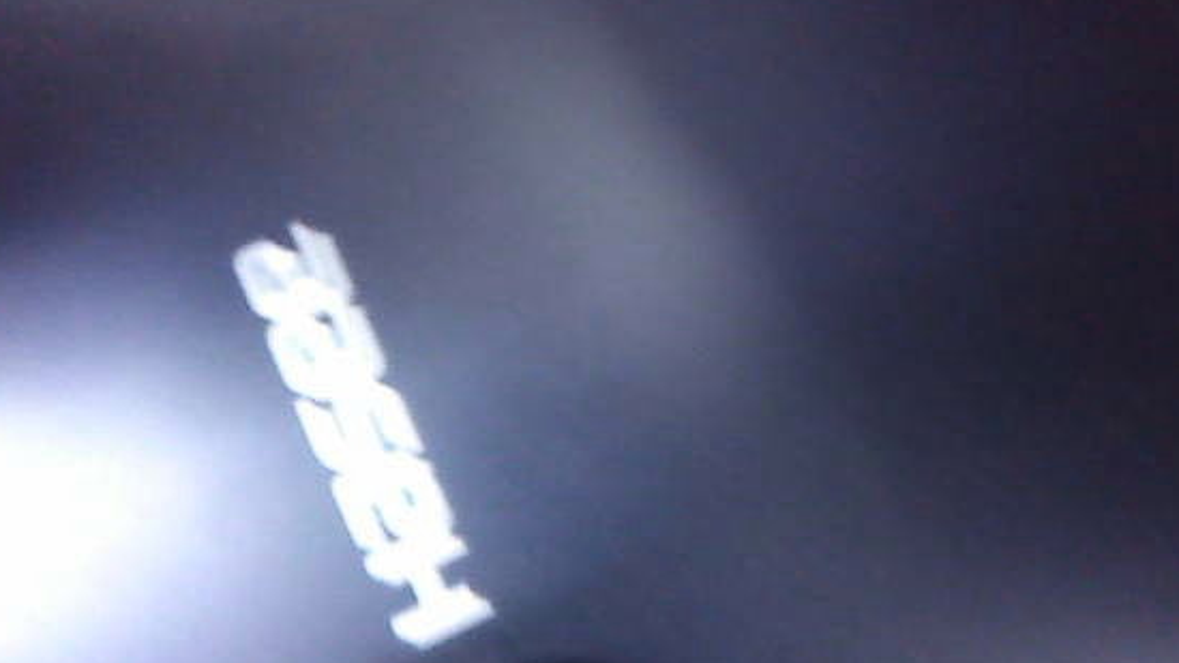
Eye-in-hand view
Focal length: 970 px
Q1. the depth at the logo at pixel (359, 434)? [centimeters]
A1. roughly 11.7cm

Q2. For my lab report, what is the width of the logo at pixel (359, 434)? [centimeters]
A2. roughly 1.2cm

